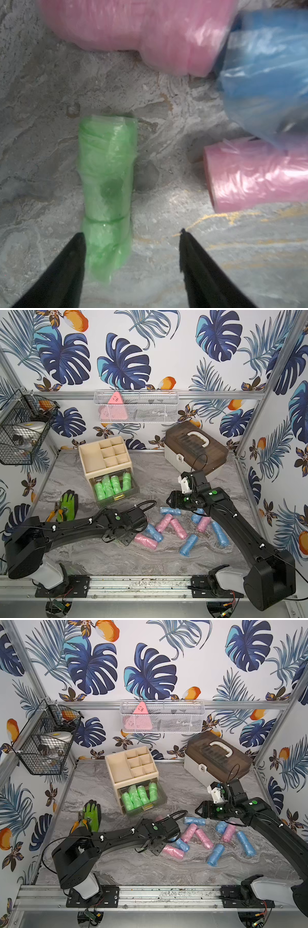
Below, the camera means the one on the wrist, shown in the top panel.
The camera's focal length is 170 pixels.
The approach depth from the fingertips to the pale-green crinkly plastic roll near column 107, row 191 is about 3cm.
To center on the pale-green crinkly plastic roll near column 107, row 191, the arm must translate left.
